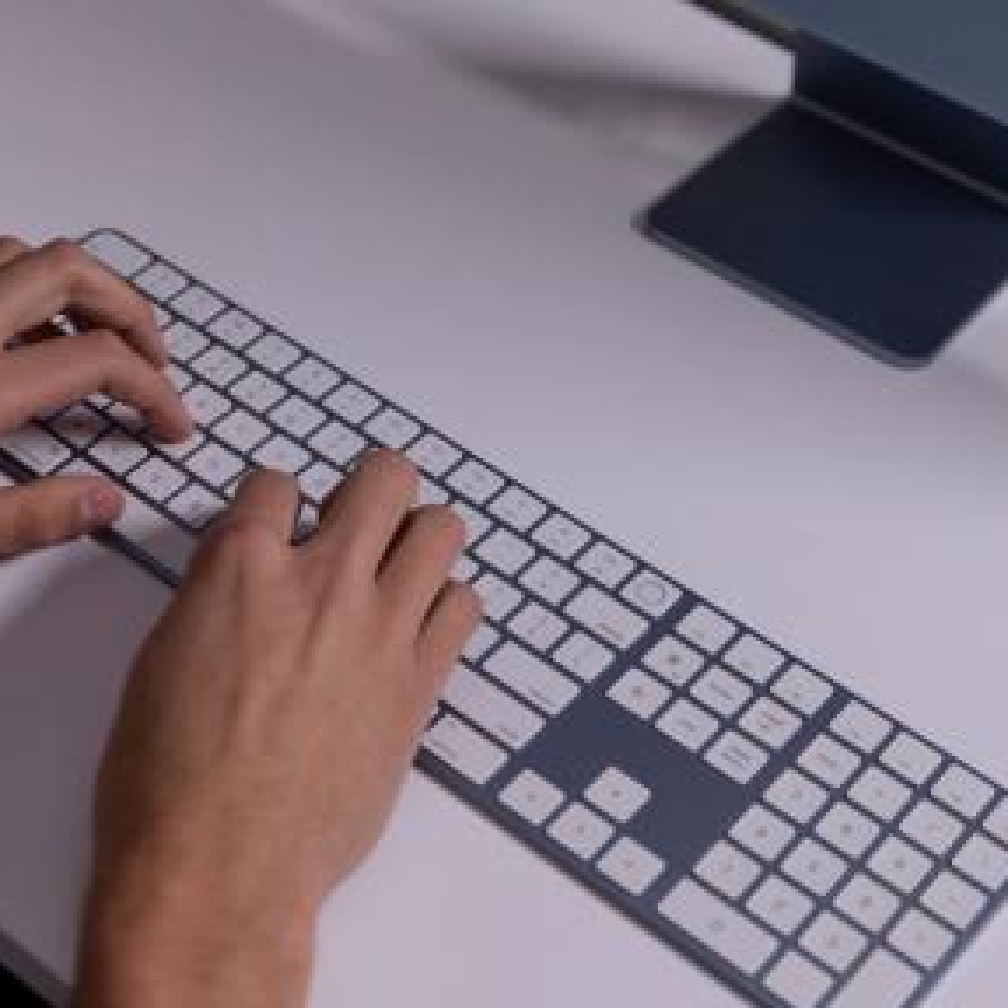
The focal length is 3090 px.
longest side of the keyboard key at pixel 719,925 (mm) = 34
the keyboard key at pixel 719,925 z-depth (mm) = 878
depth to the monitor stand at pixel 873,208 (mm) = 1107
